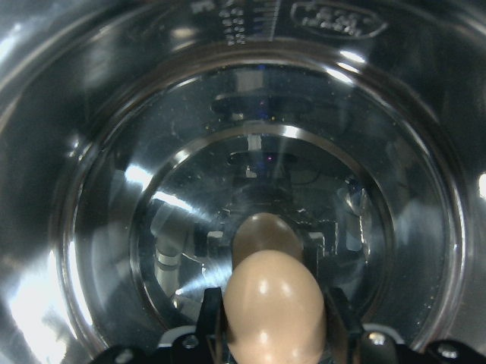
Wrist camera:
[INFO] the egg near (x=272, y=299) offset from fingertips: 3 mm to the left; 20 mm up; 34 mm back
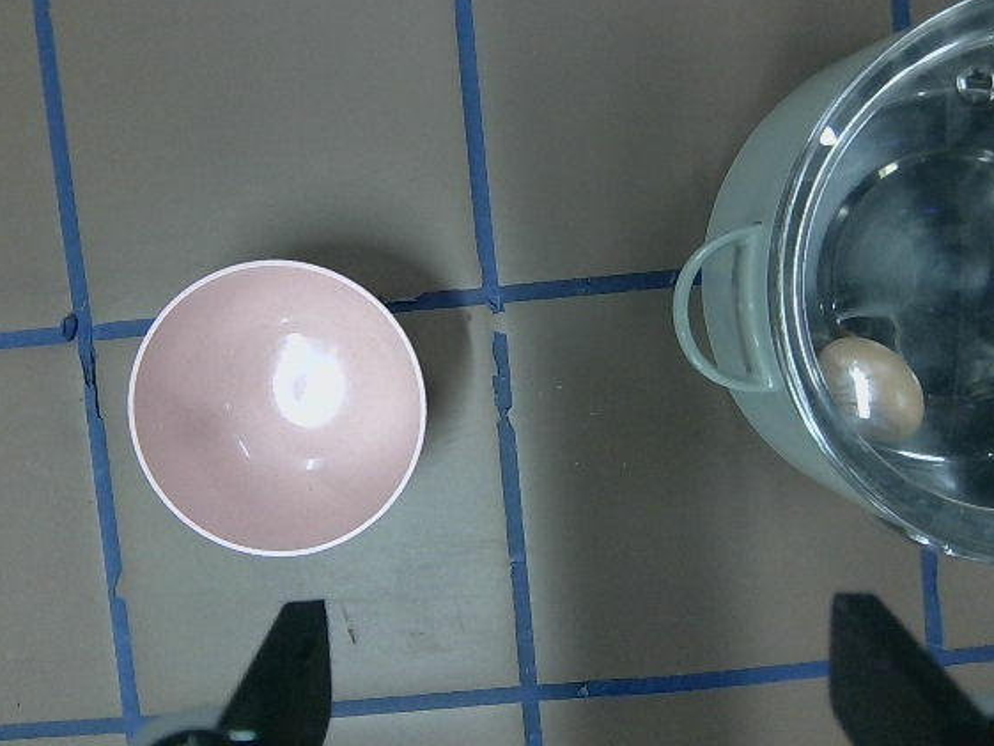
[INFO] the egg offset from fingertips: 157 mm to the right; 3 mm up; 232 mm forward
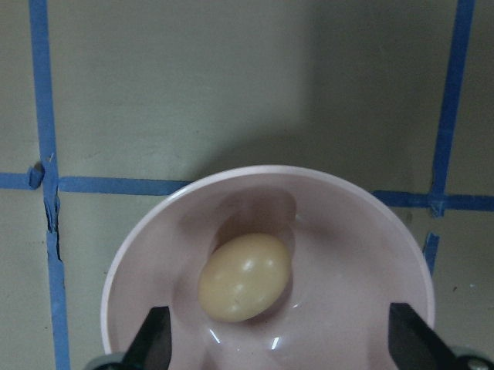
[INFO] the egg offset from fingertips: 15 mm to the left; 6 mm up; 29 mm forward
